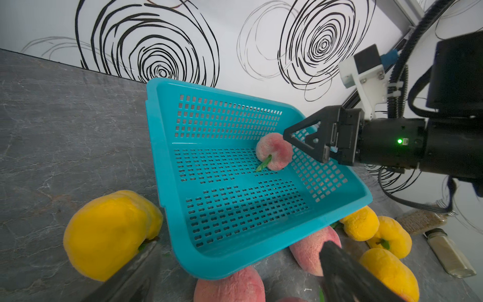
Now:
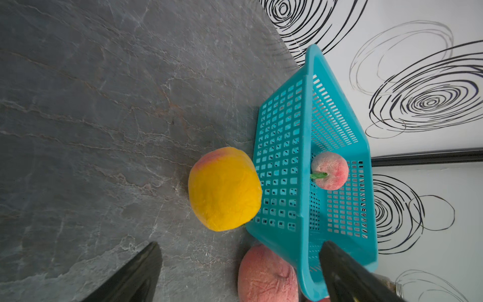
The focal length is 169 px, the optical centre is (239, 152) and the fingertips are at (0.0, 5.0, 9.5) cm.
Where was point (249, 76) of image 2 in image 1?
[146, 132]
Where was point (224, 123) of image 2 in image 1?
[126, 181]
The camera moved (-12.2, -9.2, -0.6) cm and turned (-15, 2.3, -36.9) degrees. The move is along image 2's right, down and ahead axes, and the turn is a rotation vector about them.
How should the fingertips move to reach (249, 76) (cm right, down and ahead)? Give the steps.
Match in image 1: (146, 132)
Lens distortion: small
Without the rotation = (146, 132) rotated by (15, -2.3, 36.9) degrees = (176, 23)
Parallax in x = 176 - 249 = -73 px
Pixels from centre = 176 - 239 = -63 px
Depth = (focal length * move right - pixels from centre * move ahead) / parallax = (169 * (-12.2) - (-63) * (-0.6)) / (-73) = (-2061.8 - 37.8) / (-73) = -2099.6 / (-73) = 28.8 cm
Right of the camera: about 1.7 cm
Down from the camera: about -12.2 cm
From the fingertips = (right, down, depth) - fingertips = (1.7, -12.2, 28.8) - (0.0, 5.0, 9.5) = (1.7, -17.2, 19.3) cm
Between the fingers? no
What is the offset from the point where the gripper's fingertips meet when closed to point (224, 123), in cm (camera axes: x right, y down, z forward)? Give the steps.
Match in image 1: (126, 181)
Lens distortion: small
Without the rotation = (126, 181) rotated by (15, -2.3, 36.9) degrees = (131, 58)
Parallax in x = 131 - 224 = -93 px
Pixels from centre = 131 - 239 = -108 px
Depth = (focal length * move right - pixels from centre * move ahead) / parallax = (169 * (-12.2) - (-108) * (-0.6)) / (-93) = (-2061.8 - 64.8) / (-93) = -2126.6 / (-93) = 22.9 cm
Right of the camera: about -2.1 cm
Down from the camera: about -3.6 cm
From the fingertips = (right, down, depth) - fingertips = (-2.1, -3.6, 22.9) - (0.0, 5.0, 9.5) = (-2.1, -8.6, 13.4) cm
Between the fingers? no
